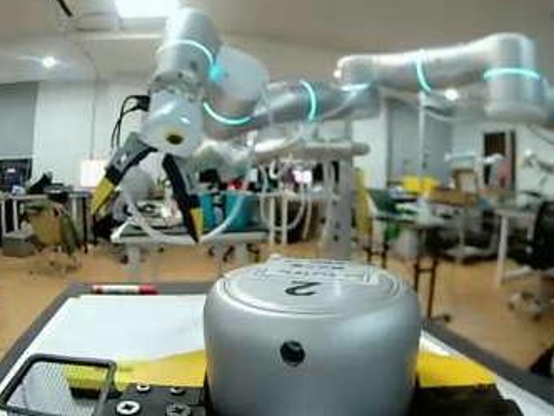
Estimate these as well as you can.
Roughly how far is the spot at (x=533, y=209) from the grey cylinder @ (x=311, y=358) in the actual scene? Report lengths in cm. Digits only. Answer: 348.2
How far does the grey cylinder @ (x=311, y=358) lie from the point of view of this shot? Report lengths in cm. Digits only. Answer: 6.1
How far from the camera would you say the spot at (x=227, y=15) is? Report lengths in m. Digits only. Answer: 3.217
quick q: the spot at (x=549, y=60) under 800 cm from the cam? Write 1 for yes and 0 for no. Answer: 1
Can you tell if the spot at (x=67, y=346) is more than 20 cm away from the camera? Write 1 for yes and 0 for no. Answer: 1
